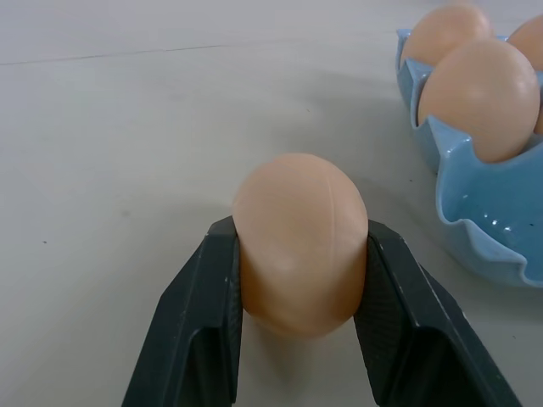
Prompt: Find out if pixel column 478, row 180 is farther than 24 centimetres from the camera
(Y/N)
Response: N.

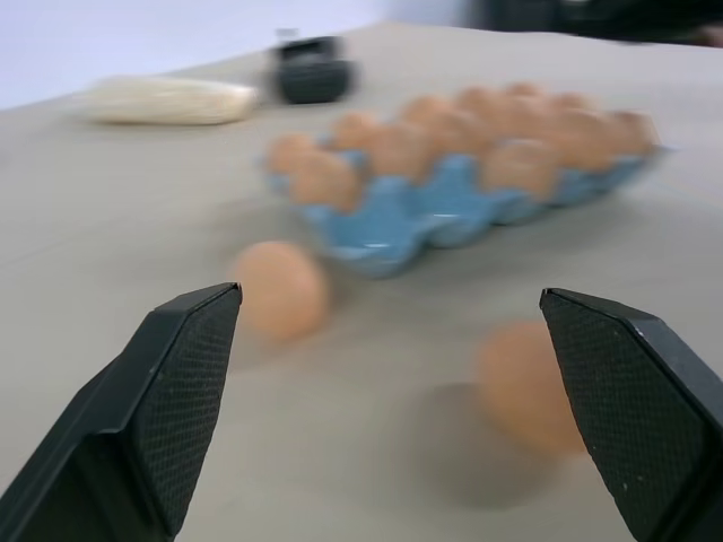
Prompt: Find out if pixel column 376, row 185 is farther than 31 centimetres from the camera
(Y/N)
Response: N.

